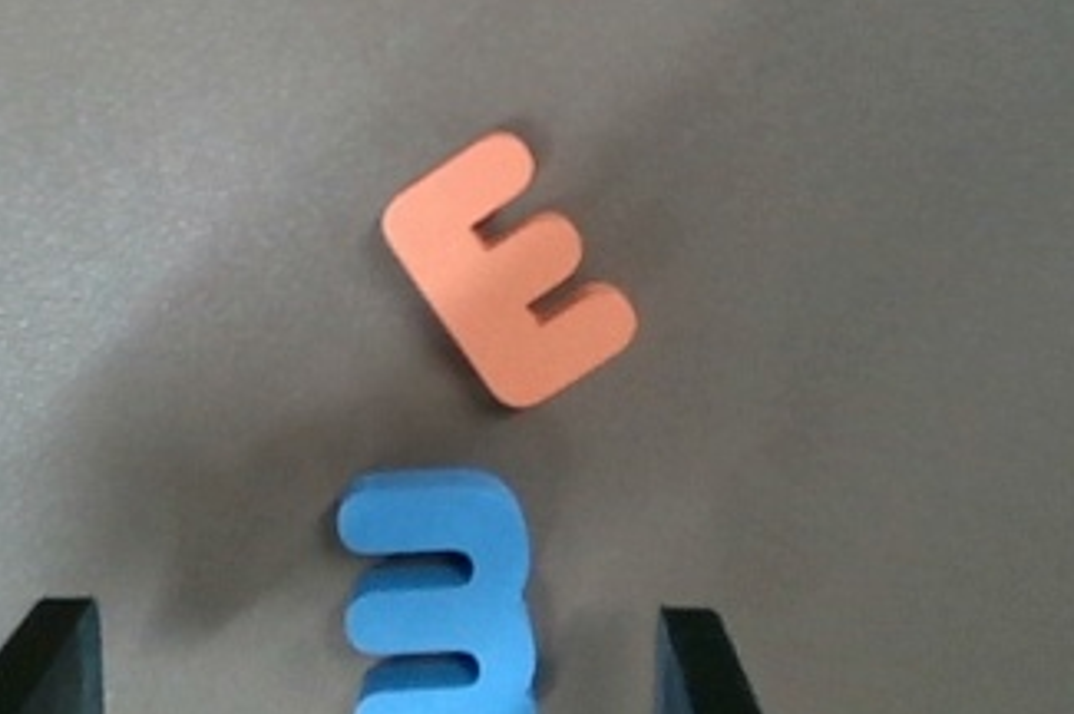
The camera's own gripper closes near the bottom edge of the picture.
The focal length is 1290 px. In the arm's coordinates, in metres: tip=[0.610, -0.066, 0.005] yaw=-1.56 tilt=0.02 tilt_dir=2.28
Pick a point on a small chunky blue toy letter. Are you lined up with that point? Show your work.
Small chunky blue toy letter: pixel (434, 609)
Going straight down, the gripper lands at: (378, 679)
Gap right in the image ≈ 0.008 m
Gap up in the image ≈ 0.010 m
Image right, in the arm's axes = (cos(yaw), sin(yaw)) = (cos(-1.56), sin(-1.56)) = (0.011, -1.000)
Image up, in the arm's axes = (-sin(yaw), cos(yaw)) = (1.000, 0.011)
Move = gap right × image right + gap up × image up = 0.008 × (0.011, -1.000) + 0.010 × (1.000, 0.011) = (0.010, -0.008) m
Goal = tip + move = (0.610, -0.066) + (0.010, -0.008) = (0.620, -0.074) m
Length of the move = √(0.010² + (-0.008)²) = 0.013 m
Lined up (within 0.02 m)? 0.013 < 0.02, so yes
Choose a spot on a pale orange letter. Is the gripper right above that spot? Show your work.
Pale orange letter: pixel (530, 345)
Going straight down, the gripper lands at: (378, 679)
Gap right in the image ≈ 0.020 m
Gap up in the image ≈ 0.045 m
Image right, in the arm's axes = (cos(yaw), sin(yaw)) = (cos(-1.56), sin(-1.56)) = (0.011, -1.000)
Image up, in the arm's axes = (-sin(yaw), cos(yaw)) = (1.000, 0.011)
Move = gap right × image right + gap up × image up = 0.020 × (0.011, -1.000) + 0.045 × (1.000, 0.011) = (0.045, -0.020) m
Goal = tip + move = (0.610, -0.066) + (0.045, -0.020) = (0.655, -0.086) m
Length of the move = √(0.045² + (-0.020)²) = 0.049 m
Lined up (within 0.02 m)? 0.049 ≥ 0.02, so no
